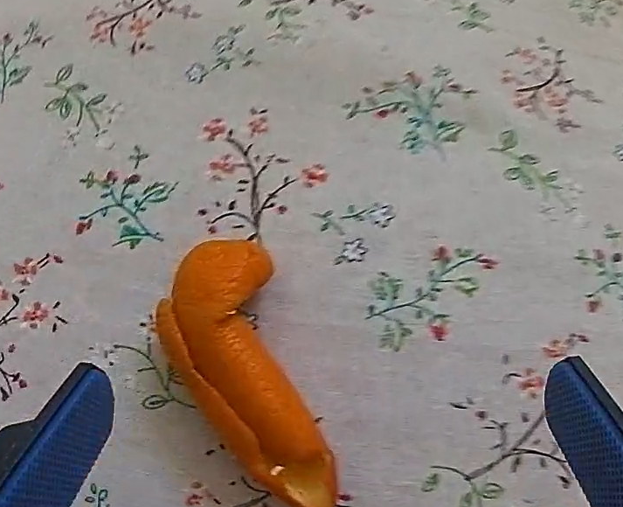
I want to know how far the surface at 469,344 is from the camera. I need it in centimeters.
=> 18.5 centimeters.
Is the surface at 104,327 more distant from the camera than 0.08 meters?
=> Yes.
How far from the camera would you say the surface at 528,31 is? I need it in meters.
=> 0.248 meters.
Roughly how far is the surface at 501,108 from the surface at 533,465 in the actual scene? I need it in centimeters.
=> 15.2 centimeters.
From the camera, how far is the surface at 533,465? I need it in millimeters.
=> 168 millimeters.
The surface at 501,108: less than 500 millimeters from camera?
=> Yes.
